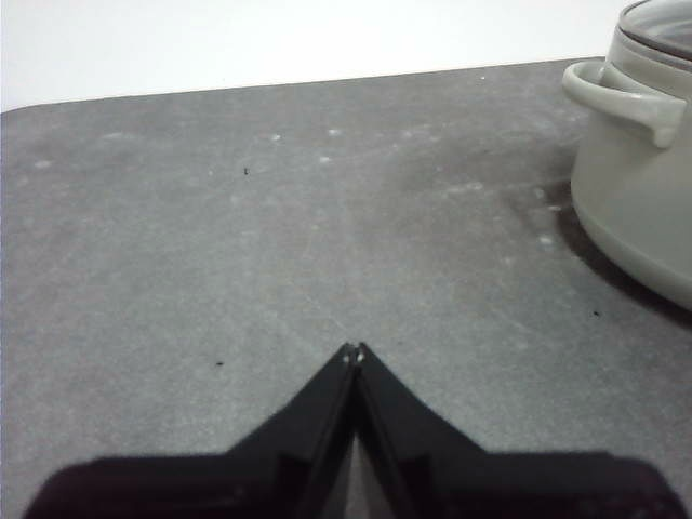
| range the spot at pixel <651, 175> to the pot @ <638, 184> (cm) | 1 |
| the spot at pixel <651, 175> camera depth (cm) | 26 |
| foreground pick, the spot at pixel <319, 127> vs the spot at pixel <423, 383> | spot at pixel <423, 383> |
| the spot at pixel <215, 363> depth (from camera) (cm) | 27 |
| the pot @ <638, 184> range from camera (cm) | 26 |
| extra camera distance the spot at pixel <521, 119> compared to the spot at pixel <640, 138> (cm) | 29 |
